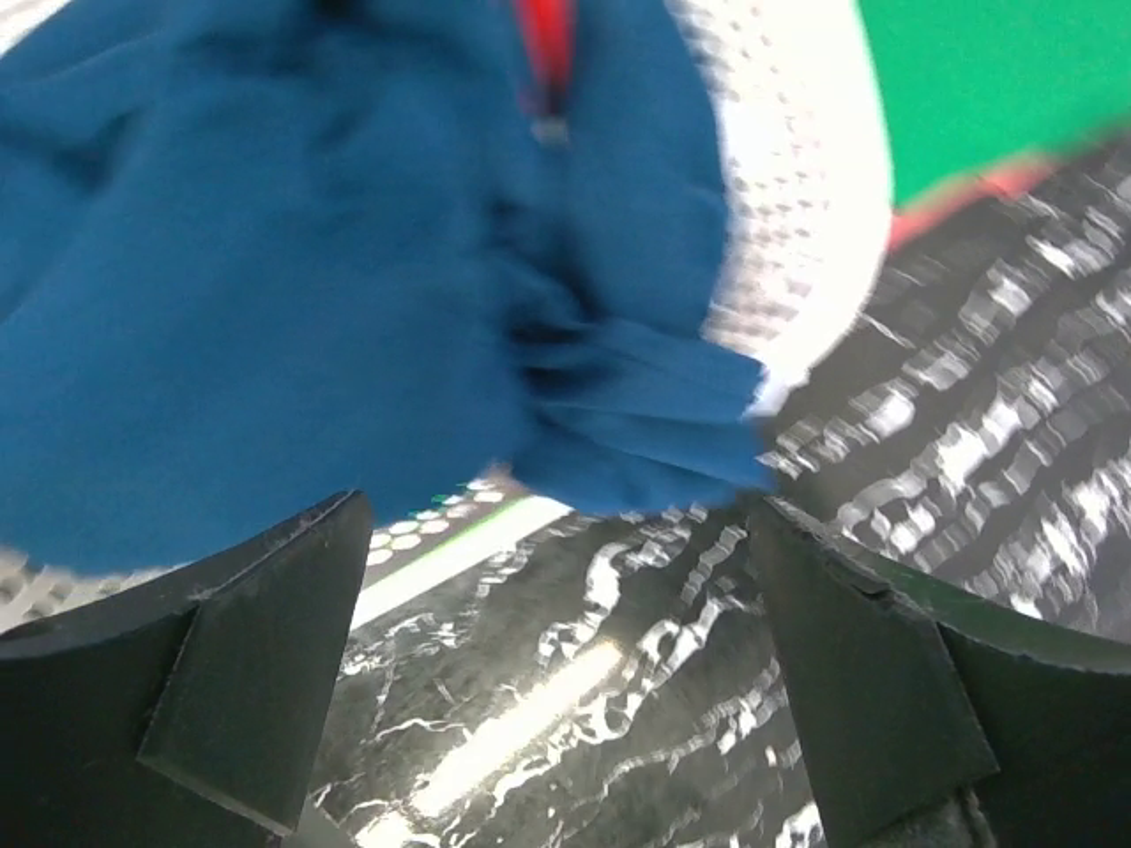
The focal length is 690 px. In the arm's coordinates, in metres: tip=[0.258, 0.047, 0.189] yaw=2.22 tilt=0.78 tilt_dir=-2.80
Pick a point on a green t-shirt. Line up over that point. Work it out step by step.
Green t-shirt: at (986, 80)
Where the gripper would land: (451, 422)
Gap right in the picture ≈ 0.246 m
Gap up in the picture ≈ 0.161 m
Picture right, in the arm's axes = (cos(yaw), sin(yaw)) = (cos(2.22), sin(2.22)) = (-0.605, 0.797)
Picture up, in the arm's axes = (-sin(yaw), cos(yaw)) = (-0.797, -0.605)
Move = gap right * picture right + gap up * picture up = 0.246 * (-0.605, 0.797) + 0.161 * (-0.797, -0.605) = (-0.277, 0.099) m
Goal = tip + move = (0.258, 0.047) + (-0.277, 0.099) = (-0.019, 0.146) m
Length of the move = sqrt((-0.277)^2 + 0.099^2) = 0.294 m
Lined up to begin with (within 0.02 m)? 0.294 >= 0.02, so no
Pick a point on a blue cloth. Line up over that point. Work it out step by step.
Blue cloth: at (304, 265)
Where the gripper would land: (451, 422)
Gap right in the picture ≈ -0.057 m
Gap up in the picture ≈ 0.061 m
Picture right, in the arm's axes = (cos(yaw), sin(yaw)) = (cos(2.22), sin(2.22)) = (-0.605, 0.797)
Picture up, in the arm's axes = (-sin(yaw), cos(yaw)) = (-0.797, -0.605)
Move = gap right * picture right + gap up * picture up = -0.057 * (-0.605, 0.797) + 0.061 * (-0.797, -0.605) = (-0.014, -0.082) m
Goal = tip + move = (0.258, 0.047) + (-0.014, -0.082) = (0.244, -0.035) m
Length of the move = sqrt((-0.014)^2 + (-0.082)^2) = 0.083 m
Lined up to begin with (within 0.02 m)? 0.083 >= 0.02, so no
